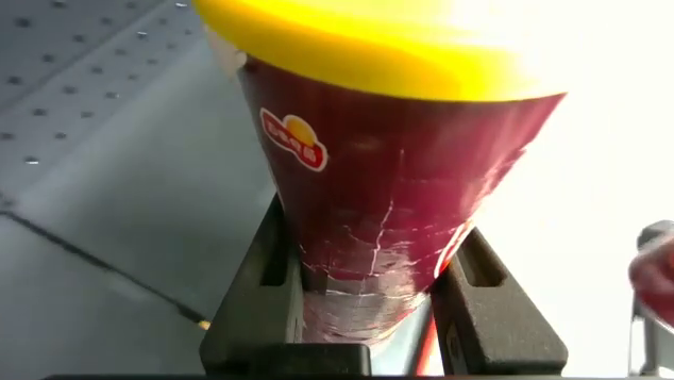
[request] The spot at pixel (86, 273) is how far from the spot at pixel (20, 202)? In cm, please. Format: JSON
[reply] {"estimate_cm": 8.0}
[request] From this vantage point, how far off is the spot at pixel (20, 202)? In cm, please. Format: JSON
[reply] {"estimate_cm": 24.8}
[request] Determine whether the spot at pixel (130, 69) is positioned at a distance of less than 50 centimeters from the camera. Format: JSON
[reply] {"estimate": true}
